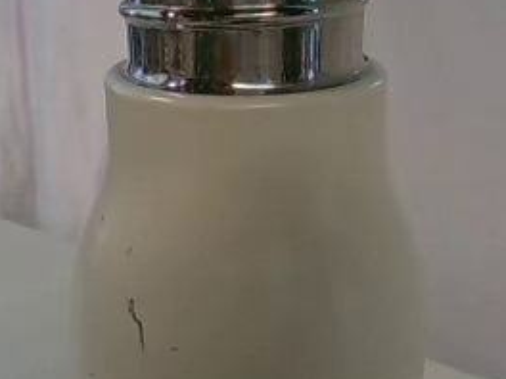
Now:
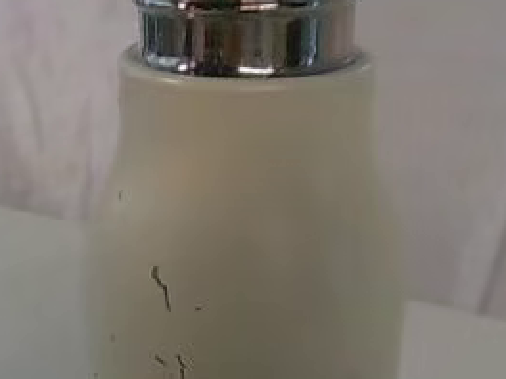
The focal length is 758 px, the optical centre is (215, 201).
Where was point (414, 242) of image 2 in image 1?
[504, 326]
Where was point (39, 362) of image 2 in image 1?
out of view
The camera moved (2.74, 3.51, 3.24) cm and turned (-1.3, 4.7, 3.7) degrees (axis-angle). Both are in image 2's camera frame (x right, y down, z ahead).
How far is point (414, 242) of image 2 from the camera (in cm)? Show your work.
In image 1: (504, 326)
Lens distortion: small
Without the rotation = (504, 326) rotated by (1.3, -4.7, -3.7) degrees = (441, 289)
Parallax in y = 289 - 242 = 47 px
Pixels from centre = 289 - 201 = 88 px
Depth = (focal length * move down - pixels from centre * move ahead) / parallax = (758 * 3.51 - 88 * 3.24) / 47 = (2660.58 - 285.12) / 47 = 2375.46 / 47 = 50.5 cm
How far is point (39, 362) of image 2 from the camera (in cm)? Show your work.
In image 1: out of view, so can't triangulate
Estimated depth ≈ 40.4 cm
